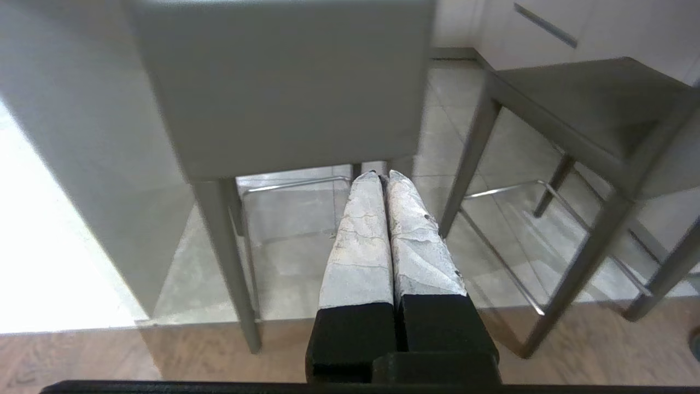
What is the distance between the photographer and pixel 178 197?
1.116m

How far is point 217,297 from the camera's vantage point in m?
0.978

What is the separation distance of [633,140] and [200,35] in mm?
666

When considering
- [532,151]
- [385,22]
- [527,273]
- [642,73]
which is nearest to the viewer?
[385,22]

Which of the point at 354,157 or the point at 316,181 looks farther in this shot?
the point at 316,181

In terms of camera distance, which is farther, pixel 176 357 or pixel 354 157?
pixel 176 357

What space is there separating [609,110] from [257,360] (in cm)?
92.0

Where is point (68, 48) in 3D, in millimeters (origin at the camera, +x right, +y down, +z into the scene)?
(-526, -283, 653)

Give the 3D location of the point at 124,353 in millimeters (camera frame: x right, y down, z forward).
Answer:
(-554, 372, 859)

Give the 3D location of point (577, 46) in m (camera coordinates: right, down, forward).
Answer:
(0.869, -0.592, 1.342)

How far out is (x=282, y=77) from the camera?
1.489 feet

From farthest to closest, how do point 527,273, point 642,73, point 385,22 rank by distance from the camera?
point 527,273
point 642,73
point 385,22

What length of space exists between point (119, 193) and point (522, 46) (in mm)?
1805

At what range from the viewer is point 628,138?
58.3 cm

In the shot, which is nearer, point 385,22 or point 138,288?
point 385,22

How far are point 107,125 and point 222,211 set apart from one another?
415mm

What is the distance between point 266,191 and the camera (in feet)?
4.281

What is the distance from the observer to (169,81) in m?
0.425

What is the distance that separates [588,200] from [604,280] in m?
0.377

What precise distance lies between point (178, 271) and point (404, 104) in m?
0.856

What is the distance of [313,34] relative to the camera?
1.407ft

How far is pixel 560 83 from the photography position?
2.394 ft

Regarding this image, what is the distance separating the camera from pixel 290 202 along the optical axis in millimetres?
1270
